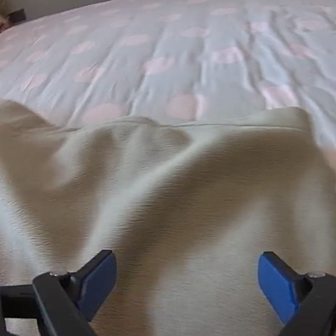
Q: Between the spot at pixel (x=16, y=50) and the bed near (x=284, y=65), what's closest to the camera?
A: the bed near (x=284, y=65)
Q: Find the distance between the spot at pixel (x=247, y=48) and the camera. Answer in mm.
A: 664 millimeters
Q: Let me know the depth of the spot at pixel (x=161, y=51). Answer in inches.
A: 28.2 inches
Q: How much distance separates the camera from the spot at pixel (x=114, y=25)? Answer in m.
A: 0.936 meters
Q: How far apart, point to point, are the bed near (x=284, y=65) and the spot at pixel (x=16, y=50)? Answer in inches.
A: 33.9 inches
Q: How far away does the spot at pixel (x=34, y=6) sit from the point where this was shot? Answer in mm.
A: 2036 millimeters
